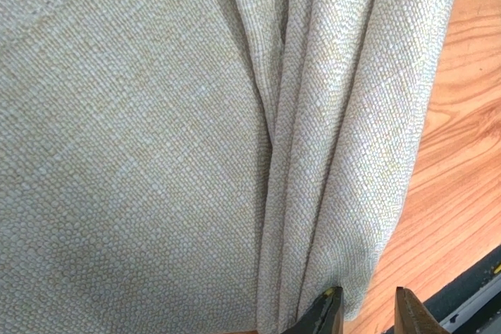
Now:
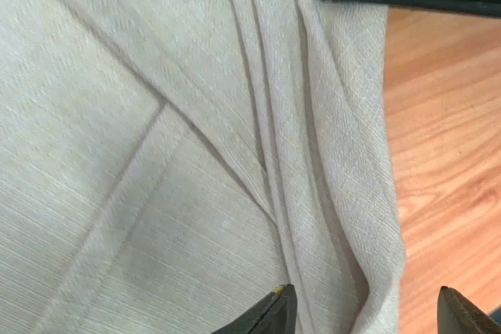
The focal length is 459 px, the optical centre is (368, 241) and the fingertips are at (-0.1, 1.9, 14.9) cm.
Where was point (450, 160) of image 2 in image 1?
[471, 75]
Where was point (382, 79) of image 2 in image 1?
out of view
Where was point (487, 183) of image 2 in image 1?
[496, 114]
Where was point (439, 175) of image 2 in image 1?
[458, 91]
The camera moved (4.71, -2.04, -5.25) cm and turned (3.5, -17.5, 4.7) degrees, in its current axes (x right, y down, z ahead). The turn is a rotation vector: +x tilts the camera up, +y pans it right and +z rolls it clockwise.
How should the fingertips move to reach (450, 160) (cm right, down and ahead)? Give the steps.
Match in image 1: (471, 75)
Lens distortion: small
Corrected for the turn = (471, 75) rotated by (-3.5, 17.5, -4.7) degrees = (615, 74)
Shift in x = 615 − 450 = 165 px
Pixels from centre = 615 − 368 = 247 px
Depth = (focal length × move right − pixels from centre × move ahead) / shift = (459 × 4.71 − 247 × (-5.25)) / 165 = (2161.89 − (-1296.75)) / 165 = 3458.64 / 165 = 21.0 cm
Right of the camera = (x − centre x) × depth / focal length = (450 − 368) × 21.0 / 459 = 3.8 cm
Down from the camera = (y − centre y) × depth / focal length = (160 − 241) × 21.0 / 459 = -3.7 cm
Offset = (right, down, depth) − fingertips = (3.8, -3.7, 21.0) − (-0.1, 1.9, 14.9) = (3.9, -5.6, 6.1) cm
Between the fingers? no
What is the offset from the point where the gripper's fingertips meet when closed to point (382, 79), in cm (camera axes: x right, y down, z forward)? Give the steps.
Match in image 1: out of view, so can't triangulate
Depth ≈ 18.6 cm
Right of the camera = (x − centre x) × depth / focal length = (382 − 368) × 18.6 / 459 = 0.6 cm
Down from the camera = (y − centre y) × depth / focal length = (79 − 241) × 18.6 / 459 = -6.6 cm
Offset = (right, down, depth) − fingertips = (0.6, -6.6, 18.6) − (-0.1, 1.9, 14.9) = (0.7, -8.5, 3.7) cm
Between the fingers? no
